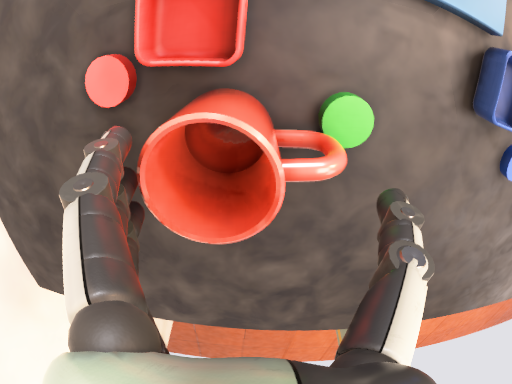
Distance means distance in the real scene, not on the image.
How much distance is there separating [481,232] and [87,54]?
1.379 ft

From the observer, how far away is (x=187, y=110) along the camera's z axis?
0.106 m

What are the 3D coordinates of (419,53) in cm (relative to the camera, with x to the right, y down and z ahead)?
(11.3, -9.5, 13.9)

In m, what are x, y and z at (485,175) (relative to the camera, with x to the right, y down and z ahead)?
(0.224, -0.016, 0.186)

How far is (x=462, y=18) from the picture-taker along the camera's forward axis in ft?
0.388

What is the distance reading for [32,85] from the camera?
14.8 centimetres

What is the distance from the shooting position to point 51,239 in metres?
0.240

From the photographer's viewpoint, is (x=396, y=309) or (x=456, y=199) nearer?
(x=396, y=309)

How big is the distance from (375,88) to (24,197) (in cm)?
34.8

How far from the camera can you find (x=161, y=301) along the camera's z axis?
287mm

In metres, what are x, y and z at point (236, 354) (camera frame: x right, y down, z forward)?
(-0.174, 1.448, 2.024)

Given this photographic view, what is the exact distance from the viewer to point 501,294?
31.5 centimetres

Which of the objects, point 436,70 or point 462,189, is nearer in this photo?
point 436,70

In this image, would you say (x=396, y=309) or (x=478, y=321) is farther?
(x=478, y=321)

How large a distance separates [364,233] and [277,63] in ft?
0.534

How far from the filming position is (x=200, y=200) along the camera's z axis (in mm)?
153

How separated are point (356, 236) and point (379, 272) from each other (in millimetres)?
140

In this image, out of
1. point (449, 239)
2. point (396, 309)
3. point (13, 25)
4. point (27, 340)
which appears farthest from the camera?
point (27, 340)

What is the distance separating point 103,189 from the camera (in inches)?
2.74

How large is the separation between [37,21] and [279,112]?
20.6cm

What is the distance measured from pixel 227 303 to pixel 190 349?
2.222m

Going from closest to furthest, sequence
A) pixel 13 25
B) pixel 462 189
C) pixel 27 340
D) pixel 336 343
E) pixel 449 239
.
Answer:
pixel 13 25 < pixel 462 189 < pixel 449 239 < pixel 27 340 < pixel 336 343

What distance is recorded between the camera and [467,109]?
0.511ft
